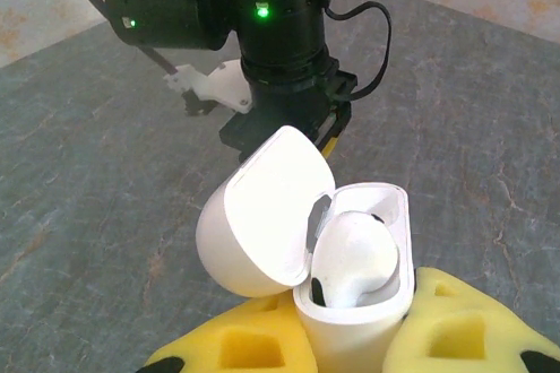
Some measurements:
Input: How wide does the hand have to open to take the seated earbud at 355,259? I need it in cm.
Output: 1.5 cm
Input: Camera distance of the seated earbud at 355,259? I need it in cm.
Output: 7.4 cm
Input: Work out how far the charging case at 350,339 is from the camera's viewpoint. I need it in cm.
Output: 7.0 cm
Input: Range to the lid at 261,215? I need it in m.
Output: 0.077 m
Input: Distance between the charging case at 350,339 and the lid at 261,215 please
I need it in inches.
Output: 1.0 in
